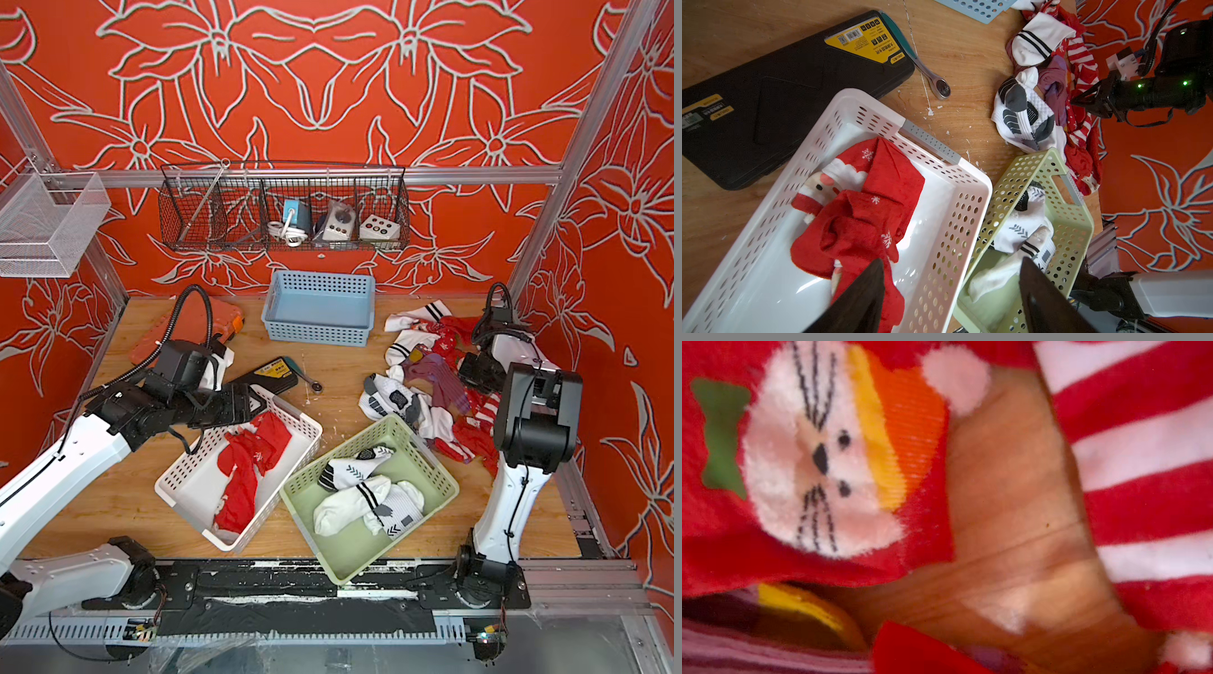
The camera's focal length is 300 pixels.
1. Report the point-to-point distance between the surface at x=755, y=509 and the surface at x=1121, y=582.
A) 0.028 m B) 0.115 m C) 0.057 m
B) 0.115 m
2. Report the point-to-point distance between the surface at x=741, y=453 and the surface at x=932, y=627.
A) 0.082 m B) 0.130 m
A) 0.082 m
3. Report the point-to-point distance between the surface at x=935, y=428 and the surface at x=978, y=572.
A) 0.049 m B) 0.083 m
A) 0.049 m
